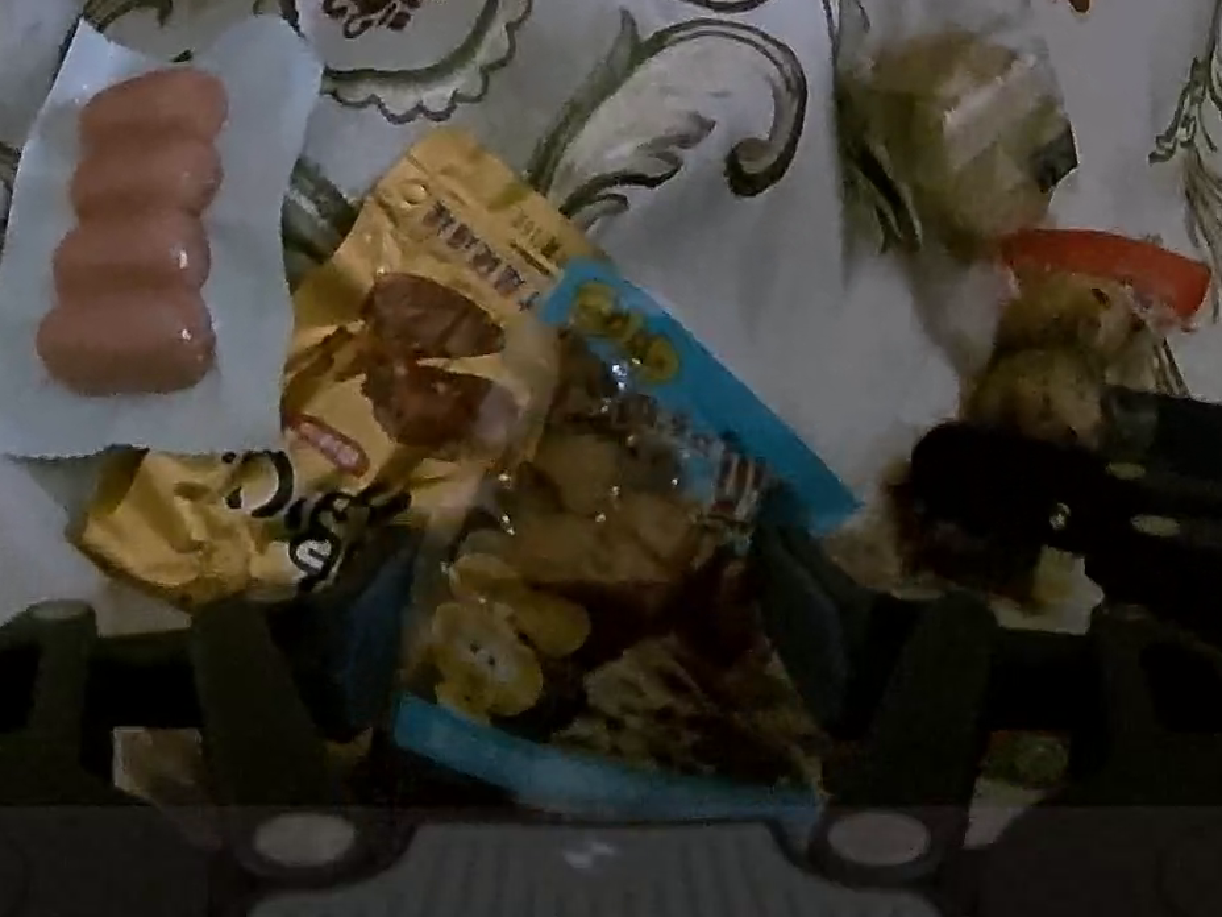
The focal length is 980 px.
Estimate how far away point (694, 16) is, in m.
0.19
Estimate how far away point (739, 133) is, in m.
0.20
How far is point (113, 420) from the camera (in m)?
0.16
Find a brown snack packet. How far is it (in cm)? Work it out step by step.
Position in the image: (420, 364)
Edge pixels: (289, 351), (461, 514)
Apparent size = √((461 - 289)² + (514 - 351)²) = 237 px
Actual size ≈ 4.2 cm
Distance = focal length · actual size / apparent size = 980 · 4.2 / 237 = 17.4 cm
